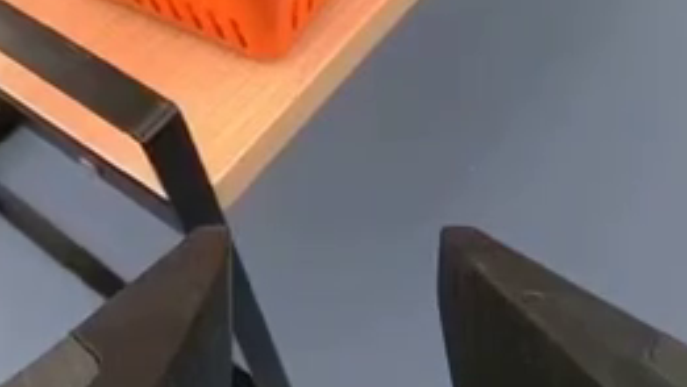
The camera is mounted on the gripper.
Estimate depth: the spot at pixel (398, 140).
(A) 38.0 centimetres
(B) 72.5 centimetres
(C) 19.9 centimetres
A
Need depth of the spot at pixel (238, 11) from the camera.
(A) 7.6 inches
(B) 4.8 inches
A
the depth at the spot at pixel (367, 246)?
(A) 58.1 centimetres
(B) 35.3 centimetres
B
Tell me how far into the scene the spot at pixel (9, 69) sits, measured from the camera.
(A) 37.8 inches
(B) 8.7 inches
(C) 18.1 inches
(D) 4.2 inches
B
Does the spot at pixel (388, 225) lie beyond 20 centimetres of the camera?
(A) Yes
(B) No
A
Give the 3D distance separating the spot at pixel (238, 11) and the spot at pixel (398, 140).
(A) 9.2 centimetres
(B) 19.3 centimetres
B
